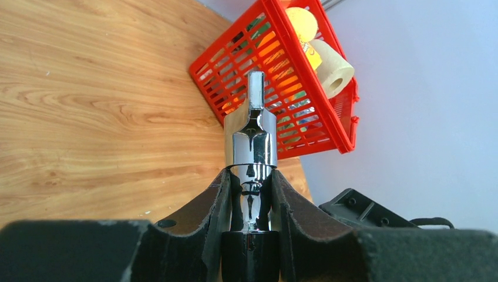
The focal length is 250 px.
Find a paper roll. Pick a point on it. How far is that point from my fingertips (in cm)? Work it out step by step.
Where the fingertips would meet: pixel (251, 173), depth: about 14.9 cm
Paper roll: pixel (334, 70), depth: about 55.0 cm
Forward = object depth - fingertip depth = 55.0 - 14.9 = 40.1 cm
Right of the fingertips: about 17.7 cm
Down from the fingertips: about -17.5 cm
Distance = sqrt(forward^2 + right^2 + down^2) = sqrt(40.1^2 + 17.7^2 + (-17.5)^2) = 47.2 cm
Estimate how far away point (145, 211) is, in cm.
35.7
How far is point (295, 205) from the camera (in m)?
0.094
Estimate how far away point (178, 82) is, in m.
0.501
